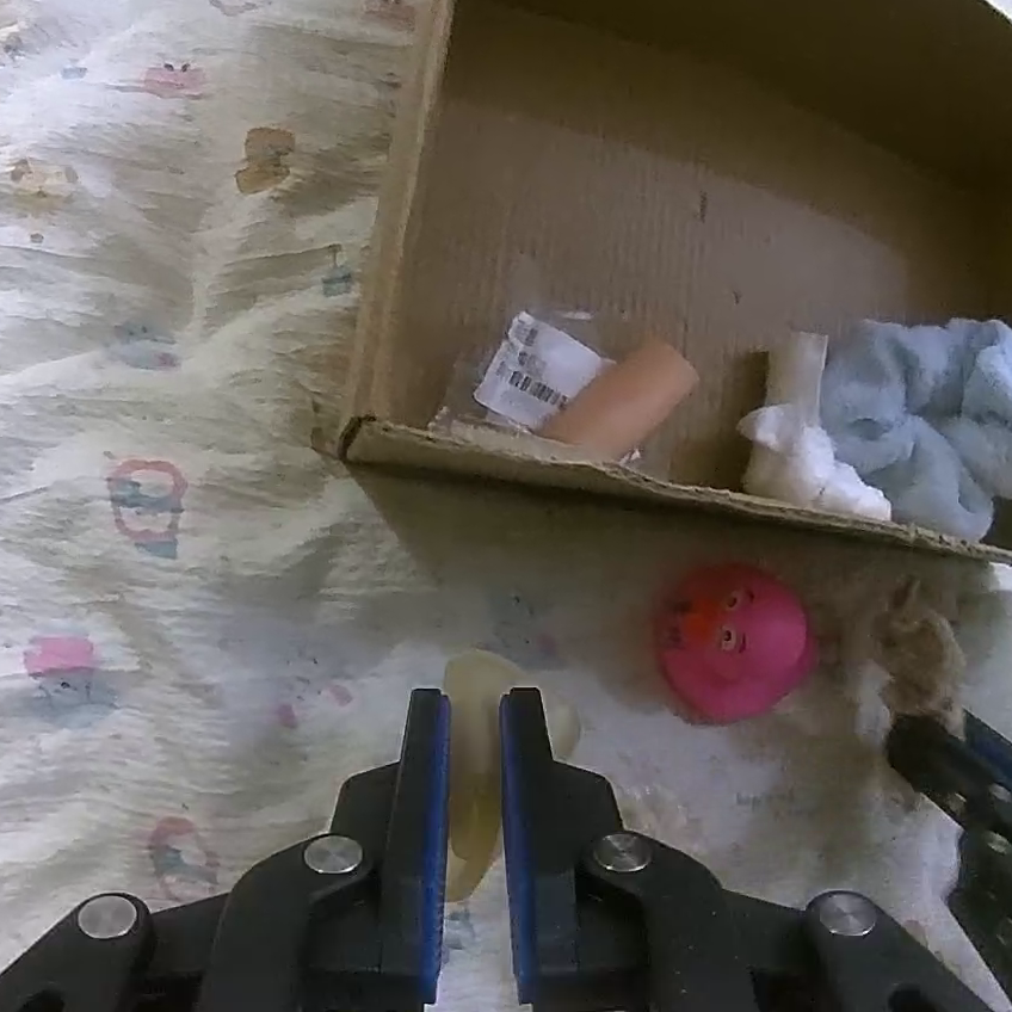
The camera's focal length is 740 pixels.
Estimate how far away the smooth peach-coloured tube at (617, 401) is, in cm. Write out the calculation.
Actual size: about 2.3 cm
Edge pixels: (596, 377), (647, 435)
Size in the image = sqrt((647 - 596)^2 + (435 - 377)^2) = 77 px
Depth = focal length * actual size / size in the image = 740 * 2.3 / 77 = 22.1 cm
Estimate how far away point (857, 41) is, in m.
0.198
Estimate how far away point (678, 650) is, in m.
0.199
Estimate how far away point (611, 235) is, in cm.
23.2
